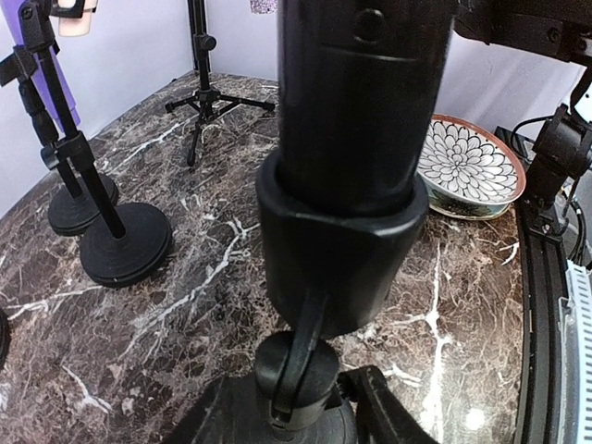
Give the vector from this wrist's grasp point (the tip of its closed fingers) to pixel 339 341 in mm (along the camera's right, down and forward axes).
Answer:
(42, 51, 174)

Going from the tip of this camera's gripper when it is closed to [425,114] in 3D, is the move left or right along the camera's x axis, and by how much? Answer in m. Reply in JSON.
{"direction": "right", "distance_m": 0.022}

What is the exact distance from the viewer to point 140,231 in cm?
32.3

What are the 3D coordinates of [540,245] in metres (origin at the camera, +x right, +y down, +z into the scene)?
(0.346, 0.031, 0.340)

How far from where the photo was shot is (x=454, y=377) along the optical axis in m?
0.24

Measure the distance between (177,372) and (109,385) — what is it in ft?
0.22

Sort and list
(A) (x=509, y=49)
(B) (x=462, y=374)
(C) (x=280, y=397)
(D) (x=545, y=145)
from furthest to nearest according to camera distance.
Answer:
(A) (x=509, y=49), (D) (x=545, y=145), (B) (x=462, y=374), (C) (x=280, y=397)

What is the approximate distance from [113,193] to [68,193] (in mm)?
69

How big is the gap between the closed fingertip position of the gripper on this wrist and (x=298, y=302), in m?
0.04

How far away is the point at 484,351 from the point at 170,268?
0.33 m

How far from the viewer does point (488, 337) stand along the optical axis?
26.1 cm

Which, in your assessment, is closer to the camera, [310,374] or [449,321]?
[310,374]

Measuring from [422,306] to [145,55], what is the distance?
67.6 cm

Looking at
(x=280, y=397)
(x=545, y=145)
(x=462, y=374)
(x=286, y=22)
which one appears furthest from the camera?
(x=545, y=145)

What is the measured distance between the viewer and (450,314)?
281mm

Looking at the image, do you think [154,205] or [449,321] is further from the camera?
[154,205]

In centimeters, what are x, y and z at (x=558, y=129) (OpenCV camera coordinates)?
(35.5, -12.3, 29.9)

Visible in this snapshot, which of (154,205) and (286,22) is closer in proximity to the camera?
(286,22)

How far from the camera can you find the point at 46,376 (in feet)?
0.72

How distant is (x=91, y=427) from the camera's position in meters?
0.20

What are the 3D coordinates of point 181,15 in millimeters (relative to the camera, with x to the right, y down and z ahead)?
(-250, -486, 605)

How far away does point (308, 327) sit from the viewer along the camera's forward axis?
7.4 cm

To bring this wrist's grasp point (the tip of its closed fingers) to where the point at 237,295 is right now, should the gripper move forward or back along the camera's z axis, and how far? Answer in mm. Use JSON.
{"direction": "forward", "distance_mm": 204}

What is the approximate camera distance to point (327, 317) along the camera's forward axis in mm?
80

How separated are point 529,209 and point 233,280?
0.42 meters

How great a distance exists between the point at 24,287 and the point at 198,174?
275mm

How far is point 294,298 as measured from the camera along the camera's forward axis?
0.263 feet
